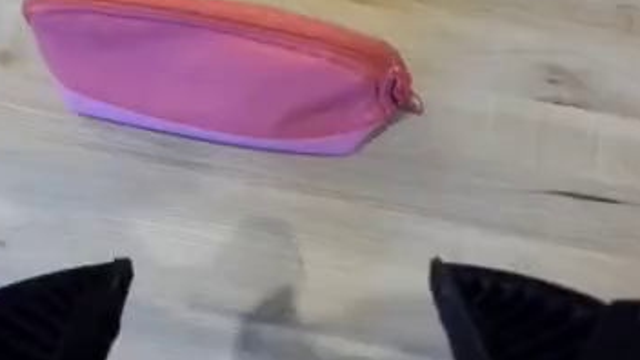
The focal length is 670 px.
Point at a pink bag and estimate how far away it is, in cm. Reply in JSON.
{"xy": [213, 70], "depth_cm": 38.1}
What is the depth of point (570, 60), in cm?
44.4
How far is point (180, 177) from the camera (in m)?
0.45
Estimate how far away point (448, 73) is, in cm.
44.7
